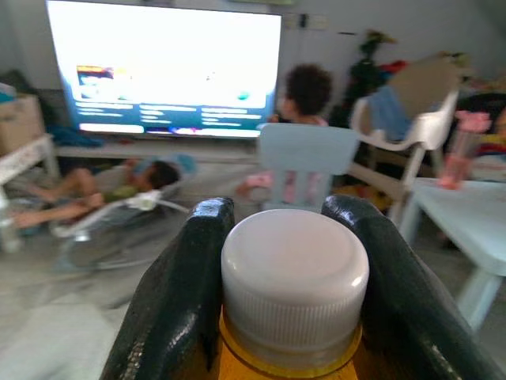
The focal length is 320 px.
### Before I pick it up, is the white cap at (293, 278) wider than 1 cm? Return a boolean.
true

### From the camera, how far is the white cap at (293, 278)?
about 5.9 cm

